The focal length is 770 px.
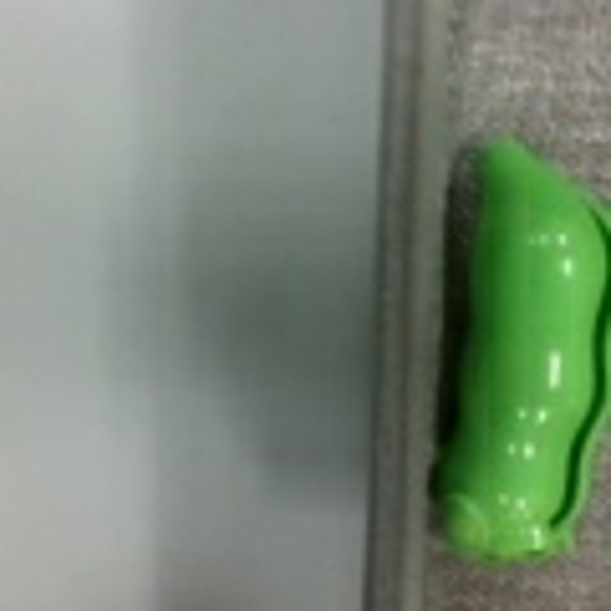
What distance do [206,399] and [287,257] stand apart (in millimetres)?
59

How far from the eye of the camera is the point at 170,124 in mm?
241

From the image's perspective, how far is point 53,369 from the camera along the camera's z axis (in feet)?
0.857

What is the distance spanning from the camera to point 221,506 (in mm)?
285

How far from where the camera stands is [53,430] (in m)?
0.268

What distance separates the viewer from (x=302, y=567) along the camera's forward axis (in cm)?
29.6

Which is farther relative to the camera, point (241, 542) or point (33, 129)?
point (241, 542)

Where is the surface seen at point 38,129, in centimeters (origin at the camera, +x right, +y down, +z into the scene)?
(-8.9, -6.1, 23.7)

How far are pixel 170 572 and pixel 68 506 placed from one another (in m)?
0.046

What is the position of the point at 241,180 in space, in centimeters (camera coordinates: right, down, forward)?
(-2.9, -4.8, 24.9)

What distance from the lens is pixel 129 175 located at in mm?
244

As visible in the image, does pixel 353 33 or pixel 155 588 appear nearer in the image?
pixel 353 33

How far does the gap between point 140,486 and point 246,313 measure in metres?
0.076

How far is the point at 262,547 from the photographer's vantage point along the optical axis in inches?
11.49

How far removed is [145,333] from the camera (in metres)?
0.261

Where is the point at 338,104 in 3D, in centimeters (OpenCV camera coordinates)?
(0.3, -7.1, 24.4)

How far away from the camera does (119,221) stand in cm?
24.8

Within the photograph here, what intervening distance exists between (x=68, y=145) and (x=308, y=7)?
3.30 inches

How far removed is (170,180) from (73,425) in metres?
0.092
